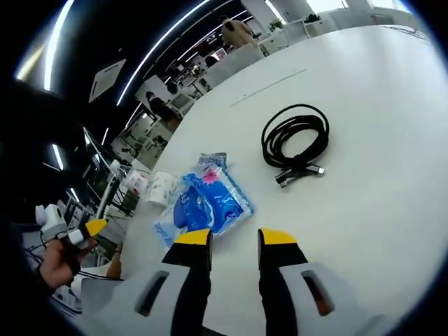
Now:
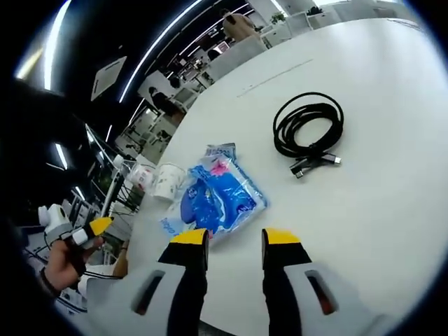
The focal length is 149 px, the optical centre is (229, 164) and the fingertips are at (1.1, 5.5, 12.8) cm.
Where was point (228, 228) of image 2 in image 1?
[216, 233]
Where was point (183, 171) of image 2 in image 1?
[176, 178]
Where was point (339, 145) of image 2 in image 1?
[325, 155]
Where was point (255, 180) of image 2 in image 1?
[243, 189]
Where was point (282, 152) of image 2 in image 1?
[269, 162]
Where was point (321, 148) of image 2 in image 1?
[305, 159]
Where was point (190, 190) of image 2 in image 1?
[183, 197]
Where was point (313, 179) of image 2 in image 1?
[297, 188]
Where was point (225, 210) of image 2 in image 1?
[214, 216]
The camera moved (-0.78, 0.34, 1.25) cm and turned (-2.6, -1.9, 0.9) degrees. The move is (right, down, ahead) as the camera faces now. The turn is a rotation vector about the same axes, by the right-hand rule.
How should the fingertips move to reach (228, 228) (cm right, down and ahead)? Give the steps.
Match in image 1: (216, 233)
Lens distortion: small
Corrected for the turn = (216, 233) rotated by (2.6, 1.9, -0.9) degrees = (222, 225)
Parallax in x = 222 − 228 = -6 px, too small to triangulate
Depth by eye ≈ 14.8 cm
Right of the camera ≈ -0.2 cm
Down from the camera ≈ 6.8 cm
From the fingertips = (right, down, depth) − fingertips = (-0.2, 6.8, 14.8) − (1.1, 5.5, 12.8) = (-1.3, 1.3, 2.0) cm
Would the fingertips close on that exact spot? no
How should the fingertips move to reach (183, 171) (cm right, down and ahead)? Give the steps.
Match in image 1: (176, 178)
Lens distortion: small
Corrected for the turn = (176, 178) rotated by (2.6, 1.9, -0.9) degrees = (182, 172)
Parallax in x = 182 − 183 = -1 px, too small to triangulate
Depth by eye ≈ 32.8 cm
Right of the camera ≈ -10.7 cm
Down from the camera ≈ 1.6 cm
From the fingertips = (right, down, depth) − fingertips = (-10.7, 1.6, 32.8) − (1.1, 5.5, 12.8) = (-11.8, -3.9, 20.0) cm
Would the fingertips close on that exact spot? no
